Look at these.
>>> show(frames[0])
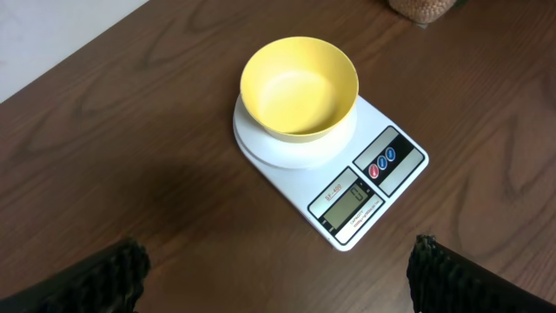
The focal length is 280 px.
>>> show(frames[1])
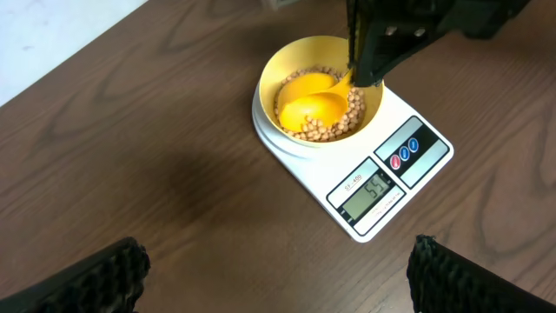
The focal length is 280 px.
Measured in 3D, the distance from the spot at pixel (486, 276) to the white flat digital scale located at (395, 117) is 27.3 centimeters.
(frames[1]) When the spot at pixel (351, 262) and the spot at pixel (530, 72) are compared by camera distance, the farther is the spot at pixel (530, 72).
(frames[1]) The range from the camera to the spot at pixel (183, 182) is 33.8 centimeters.
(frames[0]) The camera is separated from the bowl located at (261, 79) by 32.0 centimeters.
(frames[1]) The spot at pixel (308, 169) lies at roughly 30.9 centimeters from the camera.
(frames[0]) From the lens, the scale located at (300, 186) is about 30.8 centimeters away.
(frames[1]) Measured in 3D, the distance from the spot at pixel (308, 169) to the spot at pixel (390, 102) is 12.5 centimeters.
